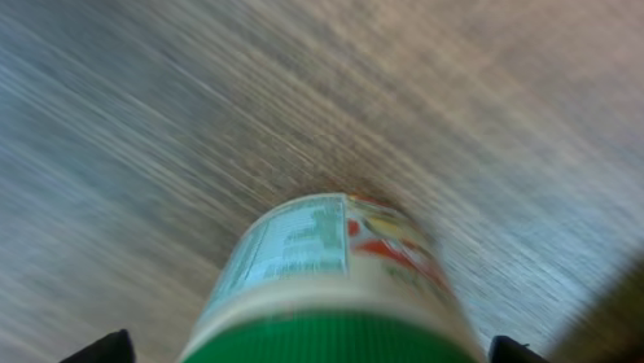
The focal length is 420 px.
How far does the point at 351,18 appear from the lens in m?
0.111

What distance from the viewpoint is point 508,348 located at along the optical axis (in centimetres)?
8.5

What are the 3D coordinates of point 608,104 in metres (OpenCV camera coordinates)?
(0.076, -0.020, 0.115)

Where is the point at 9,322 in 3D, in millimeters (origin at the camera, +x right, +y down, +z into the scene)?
(-112, 51, 144)

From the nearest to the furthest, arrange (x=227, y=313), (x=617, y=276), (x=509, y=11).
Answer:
(x=227, y=313), (x=509, y=11), (x=617, y=276)

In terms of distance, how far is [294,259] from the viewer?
0.278 feet

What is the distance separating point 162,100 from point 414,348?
94 millimetres

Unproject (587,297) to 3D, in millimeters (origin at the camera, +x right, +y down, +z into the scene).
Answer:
(83, 36, 132)

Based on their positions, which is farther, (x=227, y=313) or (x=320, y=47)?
(x=320, y=47)

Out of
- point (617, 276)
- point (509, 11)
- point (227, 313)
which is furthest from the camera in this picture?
point (617, 276)

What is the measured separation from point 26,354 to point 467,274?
160mm

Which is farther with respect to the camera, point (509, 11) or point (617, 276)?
point (617, 276)

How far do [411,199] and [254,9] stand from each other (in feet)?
0.222

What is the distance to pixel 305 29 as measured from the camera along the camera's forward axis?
11.2cm

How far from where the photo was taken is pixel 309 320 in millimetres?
67

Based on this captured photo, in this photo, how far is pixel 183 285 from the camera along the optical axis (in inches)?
5.38

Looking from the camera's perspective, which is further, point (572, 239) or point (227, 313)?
point (572, 239)

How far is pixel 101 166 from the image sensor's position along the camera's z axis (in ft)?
0.411

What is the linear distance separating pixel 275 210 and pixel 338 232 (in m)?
0.034

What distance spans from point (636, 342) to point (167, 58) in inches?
6.68

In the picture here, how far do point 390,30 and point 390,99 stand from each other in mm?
17

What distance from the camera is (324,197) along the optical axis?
0.400 feet

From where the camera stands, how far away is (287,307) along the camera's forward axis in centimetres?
7.0
